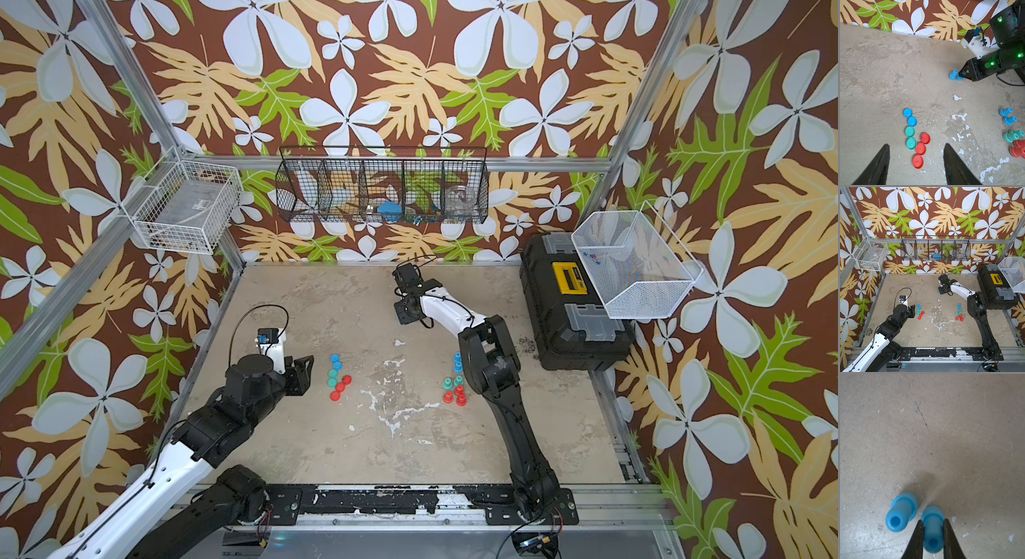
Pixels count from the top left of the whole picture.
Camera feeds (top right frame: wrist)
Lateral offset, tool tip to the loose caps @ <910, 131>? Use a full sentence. Seen from the wrist camera, the loose caps @ <910, 131> is offset from the fingertips by 0.8 in to the left.
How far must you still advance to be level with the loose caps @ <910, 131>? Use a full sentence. Measured along the approach axis, the fingertips are short of the loose caps @ <910, 131> by 5.5 in.
